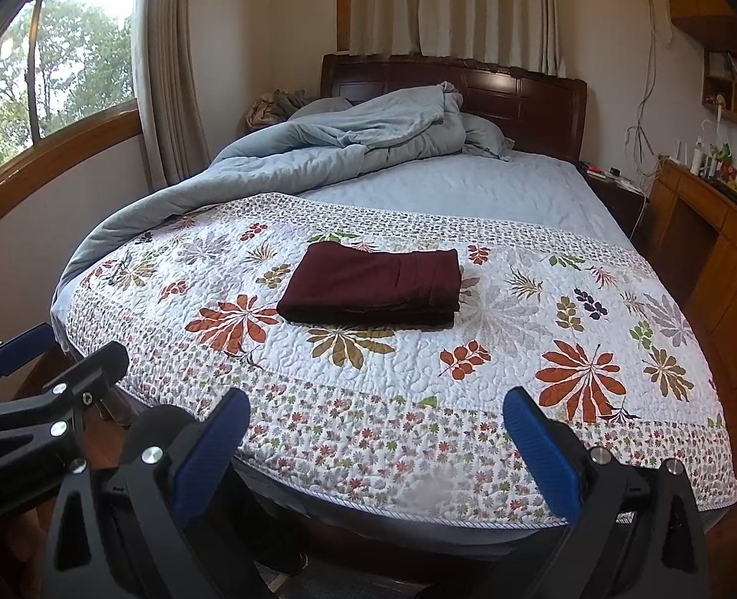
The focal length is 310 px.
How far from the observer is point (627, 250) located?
71.6 centimetres

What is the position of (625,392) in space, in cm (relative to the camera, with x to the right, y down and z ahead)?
(41.3, 14.7, 35.5)

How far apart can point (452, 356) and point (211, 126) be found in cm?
200.2

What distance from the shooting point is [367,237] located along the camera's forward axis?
79.7 cm

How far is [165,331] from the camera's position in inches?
19.41

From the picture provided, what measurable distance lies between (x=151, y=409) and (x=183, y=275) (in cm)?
37.9

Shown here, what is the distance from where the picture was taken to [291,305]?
0.516 meters

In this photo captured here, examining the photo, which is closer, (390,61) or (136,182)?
(136,182)

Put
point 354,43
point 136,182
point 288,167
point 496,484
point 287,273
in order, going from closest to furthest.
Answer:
point 496,484
point 287,273
point 288,167
point 136,182
point 354,43

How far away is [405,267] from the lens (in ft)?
1.868

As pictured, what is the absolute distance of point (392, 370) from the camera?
1.445 feet

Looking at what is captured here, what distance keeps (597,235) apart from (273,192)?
3.601 ft

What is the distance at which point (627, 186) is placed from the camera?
4.531 feet

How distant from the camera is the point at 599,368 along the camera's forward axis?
400 mm

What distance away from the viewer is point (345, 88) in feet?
6.014

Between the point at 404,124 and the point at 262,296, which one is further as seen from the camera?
the point at 404,124

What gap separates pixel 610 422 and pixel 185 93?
2.042 m

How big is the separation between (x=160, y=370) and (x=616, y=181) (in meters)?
2.357

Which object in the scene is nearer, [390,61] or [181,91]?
[181,91]

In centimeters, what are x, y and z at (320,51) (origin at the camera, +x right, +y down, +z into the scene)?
(-36.7, -184.7, 174.3)

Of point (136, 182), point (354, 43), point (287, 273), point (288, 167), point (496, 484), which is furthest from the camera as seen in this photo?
point (354, 43)

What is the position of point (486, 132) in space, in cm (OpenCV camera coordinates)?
(61.9, -89.4, 139.3)

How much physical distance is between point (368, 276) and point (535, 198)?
0.831 m
